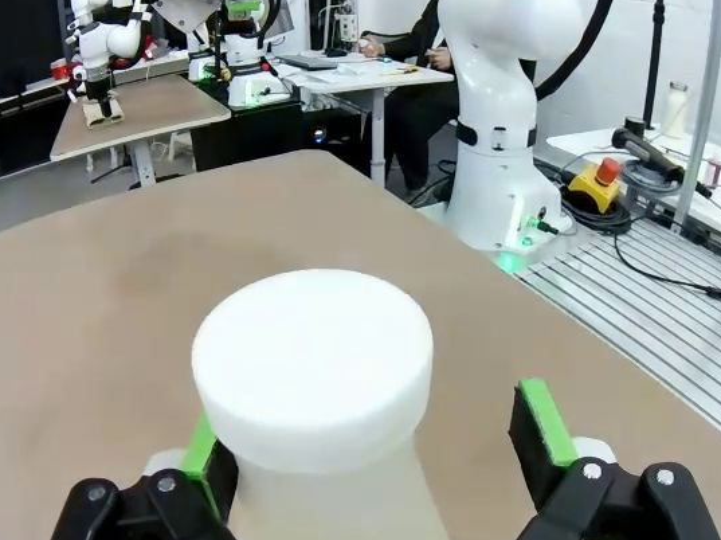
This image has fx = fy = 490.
Between the surface at (x=228, y=169) and the white cap near (x=312, y=355), the greater distance from the camera belongs to the surface at (x=228, y=169).
The z-distance from the camera to the surface at (x=194, y=85) is 193 cm.
The image puts the surface at (x=245, y=169) at a depth of 67 cm.
Of the surface at (x=629, y=190) and the surface at (x=459, y=337), the one in front from the camera's view is the surface at (x=459, y=337).
Looking through the camera, the surface at (x=383, y=308) is about 11 cm away.
As the crow flies, the surface at (x=459, y=337) to the white cap near (x=312, y=355) is 27 cm.
Seen from the camera, the surface at (x=619, y=90) lies at a depth of 201 cm.
A straight line from the surface at (x=194, y=85) to the surface at (x=228, y=169) would be 152 cm long.
